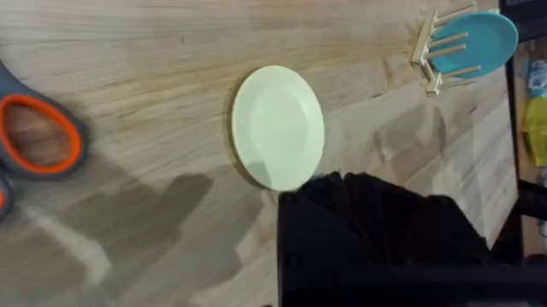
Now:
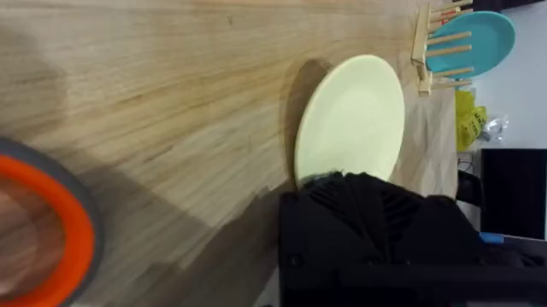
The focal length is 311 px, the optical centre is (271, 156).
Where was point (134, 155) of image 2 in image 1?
[111, 113]
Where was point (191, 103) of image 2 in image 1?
[150, 88]
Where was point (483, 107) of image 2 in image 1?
out of view
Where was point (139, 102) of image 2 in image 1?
[115, 86]
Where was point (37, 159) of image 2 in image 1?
[55, 105]
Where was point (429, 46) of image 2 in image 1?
[432, 49]
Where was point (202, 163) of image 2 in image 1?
[157, 123]
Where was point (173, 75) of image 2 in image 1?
[138, 72]
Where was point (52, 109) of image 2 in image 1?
[67, 87]
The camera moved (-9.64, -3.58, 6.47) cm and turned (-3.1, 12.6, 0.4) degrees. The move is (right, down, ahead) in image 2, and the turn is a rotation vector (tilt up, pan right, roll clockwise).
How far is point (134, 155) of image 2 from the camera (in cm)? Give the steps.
Same point in image 1: (111, 113)
Lens distortion: small
Without the rotation = (111, 113) rotated by (3.1, -12.6, -0.4) degrees = (9, 89)
Disparity in x = 9 − 134 = -125 px
Pixels from centre = 9 − 271 = -262 px
Depth = (focal length × move right − pixels from centre × move ahead) / disparity = (311 × (-9.64) − (-262) × 6.47) / (-125) = (-2998.04 − (-1695.14)) / (-125) = -1302.9 / (-125) = 10.4 cm
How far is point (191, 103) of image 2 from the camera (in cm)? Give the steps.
Same point in image 1: (150, 88)
Lens distortion: small
Without the rotation = (150, 88) rotated by (3.1, -12.6, -0.4) degrees = (59, 62)
Disparity in x = 59 − 191 = -132 px
Pixels from centre = 59 − 271 = -212 px
Depth = (focal length × move right − pixels from centre × move ahead) / disparity = (311 × (-9.64) − (-212) × 6.47) / (-132) = (-2998.04 − (-1371.64)) / (-132) = -1626.4 / (-132) = 12.3 cm
